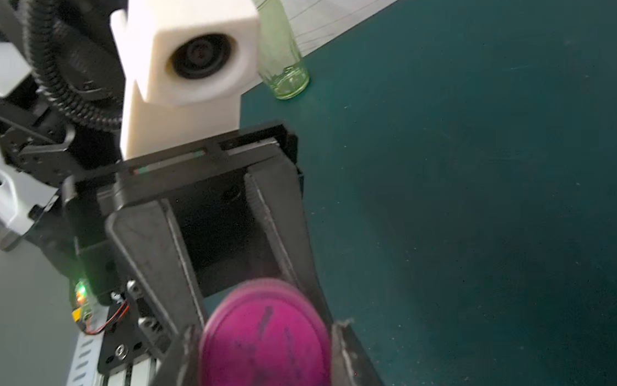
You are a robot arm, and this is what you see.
Distance of the spot at x=406, y=159 from camera < 0.2 m? Answer yes or no.
Answer:
no
How far apart are the spot at x=406, y=159 and the spot at x=552, y=308 in real space, point to point (metres)? Digits only.
Answer:
0.160
what is distance between the spot at x=292, y=267 and the spot at x=530, y=205
Give it in metres. Digits only.
Answer:
0.257
Could you estimate how far the spot at x=566, y=169 is from the camera (metres)? Digits only.
Answer:
0.323
Checking: how far is the spot at x=552, y=308 from my camera right now (metres)? Digits only.
Answer:
0.277
